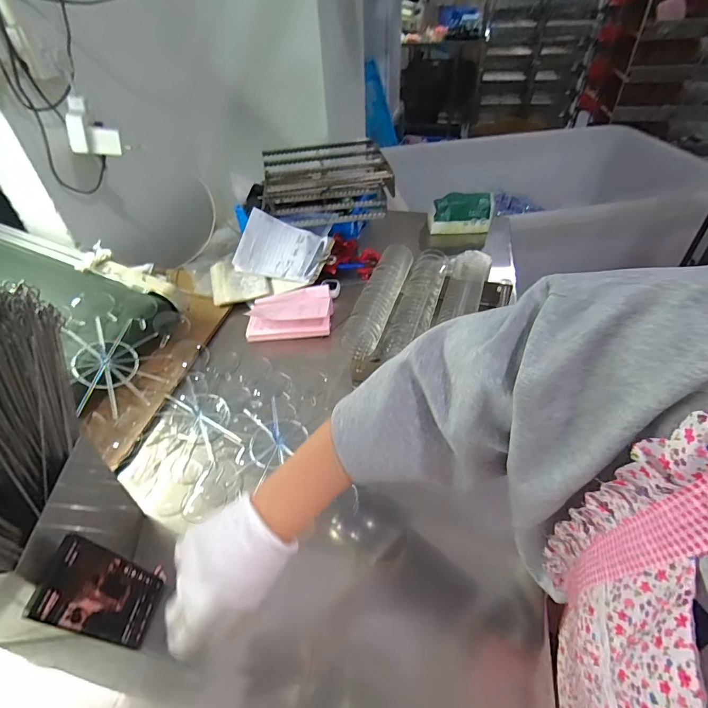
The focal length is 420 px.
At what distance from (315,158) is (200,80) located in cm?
46.3

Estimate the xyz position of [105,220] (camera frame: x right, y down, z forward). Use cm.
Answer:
(-64.7, -34.7, 108.9)

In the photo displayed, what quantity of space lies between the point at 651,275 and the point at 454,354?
14.0cm

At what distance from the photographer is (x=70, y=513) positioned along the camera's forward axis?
2.198ft

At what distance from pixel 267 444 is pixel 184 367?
26.4cm

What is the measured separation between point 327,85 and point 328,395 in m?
1.24

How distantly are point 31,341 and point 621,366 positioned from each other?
500 mm

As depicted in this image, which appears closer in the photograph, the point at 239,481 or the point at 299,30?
the point at 239,481

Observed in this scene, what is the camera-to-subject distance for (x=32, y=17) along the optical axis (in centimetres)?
83.8

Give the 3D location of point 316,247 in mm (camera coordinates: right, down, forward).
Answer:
(-92, -261, 1025)

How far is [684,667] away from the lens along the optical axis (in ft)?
0.62

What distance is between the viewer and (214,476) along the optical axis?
66.3 centimetres

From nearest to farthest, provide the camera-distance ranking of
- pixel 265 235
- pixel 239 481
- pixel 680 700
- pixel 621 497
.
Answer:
pixel 680 700 → pixel 621 497 → pixel 239 481 → pixel 265 235

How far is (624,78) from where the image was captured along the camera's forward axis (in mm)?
2130

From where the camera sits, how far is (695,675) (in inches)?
7.19

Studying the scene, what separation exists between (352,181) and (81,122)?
0.60 meters

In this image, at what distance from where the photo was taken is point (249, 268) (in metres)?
1.02

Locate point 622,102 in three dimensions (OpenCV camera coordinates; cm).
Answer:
(136.0, -127.1, 211.4)

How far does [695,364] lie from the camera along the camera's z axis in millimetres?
191

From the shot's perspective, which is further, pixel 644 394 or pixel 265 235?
pixel 265 235

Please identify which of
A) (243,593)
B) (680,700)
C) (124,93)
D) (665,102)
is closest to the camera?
(680,700)

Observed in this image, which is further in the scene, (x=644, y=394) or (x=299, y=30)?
(x=299, y=30)

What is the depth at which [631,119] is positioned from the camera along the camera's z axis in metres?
2.15
